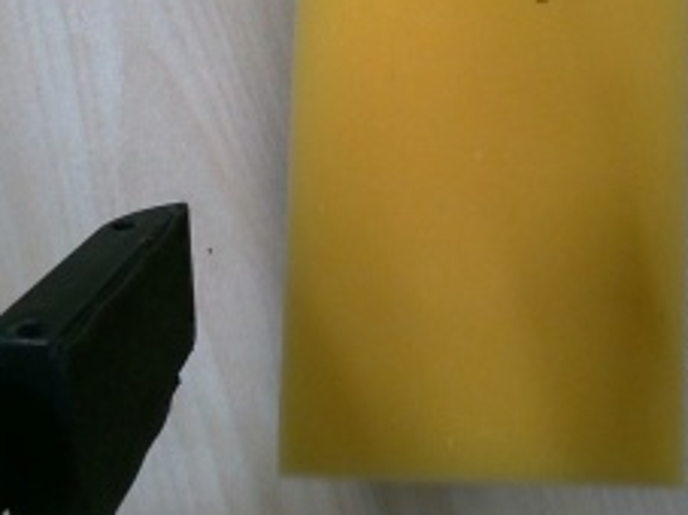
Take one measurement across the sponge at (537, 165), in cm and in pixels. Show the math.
True size ≈ 7.1 cm
Edge pixels: (291, 160), (685, 169)
Size in the image = √((685 − 291)² + (169 − 160)²) = 394 px
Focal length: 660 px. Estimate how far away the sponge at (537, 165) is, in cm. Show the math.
Distance = focal length × true size / size in the image = 660 × 7.1 / 394 = 11.9 cm
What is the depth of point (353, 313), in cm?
11.9
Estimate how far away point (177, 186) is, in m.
0.147
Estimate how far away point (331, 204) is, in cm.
11.8
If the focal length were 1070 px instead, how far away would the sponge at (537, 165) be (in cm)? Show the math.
Distance = focal length × true size / size in the image = 1070 × 7.1 / 394 = 19.3 cm
